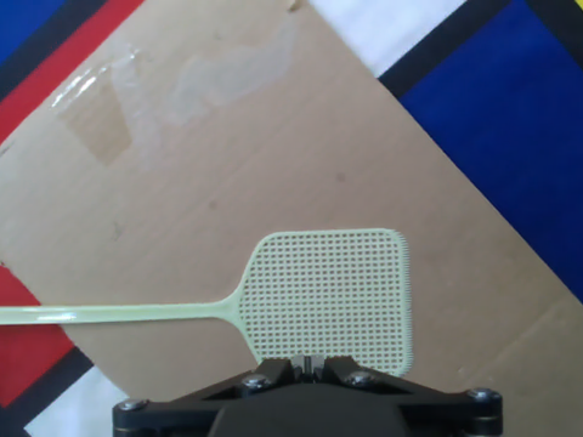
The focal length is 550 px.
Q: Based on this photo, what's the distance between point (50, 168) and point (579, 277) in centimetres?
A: 38.5 cm
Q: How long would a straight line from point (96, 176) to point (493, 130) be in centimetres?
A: 28.4 cm
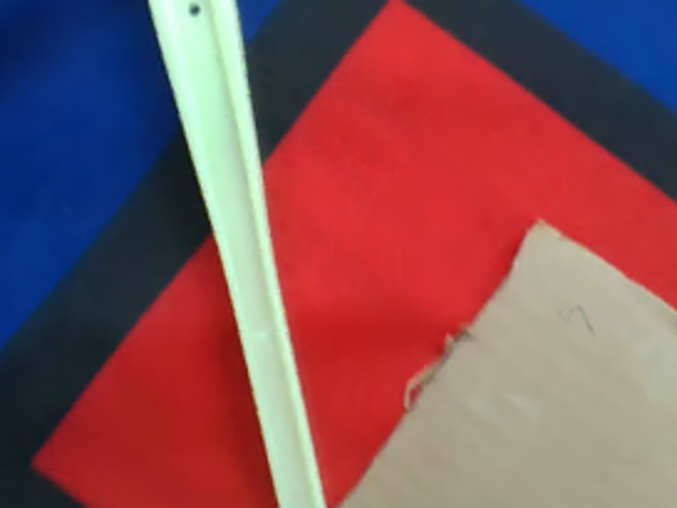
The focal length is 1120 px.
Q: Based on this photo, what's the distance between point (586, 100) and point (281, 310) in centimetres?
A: 10.6 cm
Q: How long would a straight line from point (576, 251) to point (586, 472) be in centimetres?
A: 6.1 cm
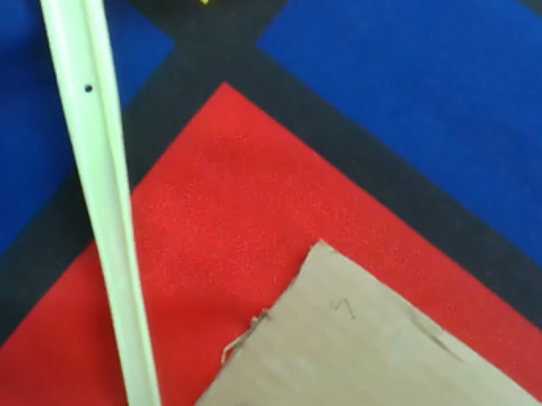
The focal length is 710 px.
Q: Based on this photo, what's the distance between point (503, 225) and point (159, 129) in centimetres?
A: 14.8 cm
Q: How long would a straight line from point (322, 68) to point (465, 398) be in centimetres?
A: 14.7 cm
